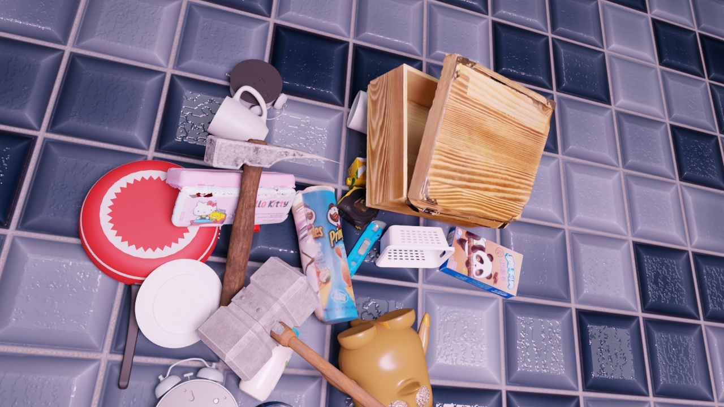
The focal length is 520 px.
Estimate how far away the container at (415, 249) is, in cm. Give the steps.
Edge pixels: (380, 246), (454, 248)
Actual size across the line of sight ≈ 13.3 cm
Size in pixels = sqrt((454 - 380)^2 + (248 - 246)^2) = 74 px
Distance from the camera = focal length * actual size / size in pixels = 520 * 13.3 / 74 = 93.5 cm
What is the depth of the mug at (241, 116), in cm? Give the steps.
Edge pixels: (207, 129), (268, 129)
Actual size across the line of sight ≈ 10.8 cm
Size in pixels = 268 - 207 = 61 px
Distance from the camera = focal length * actual size / size in pixels = 520 * 10.8 / 61 = 92.1 cm
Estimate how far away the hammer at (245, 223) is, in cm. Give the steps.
Edge pixels: (327, 158), (219, 305)
Actual size across the line of sight ≈ 28.7 cm
Size in pixels = sqrt((327 - 219)^2 + (305 - 158)^2) = 182 px
Distance from the camera = focal length * actual size / size in pixels = 520 * 28.7 / 182 = 82.0 cm
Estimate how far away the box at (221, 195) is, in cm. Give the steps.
Edge pixels: (165, 182), (294, 182)
Actual size across the line of sight ≈ 20.6 cm
Size in pixels = 294 - 165 = 129 px
Distance from the camera = focal length * actual size / size in pixels = 520 * 20.6 / 129 = 83.0 cm
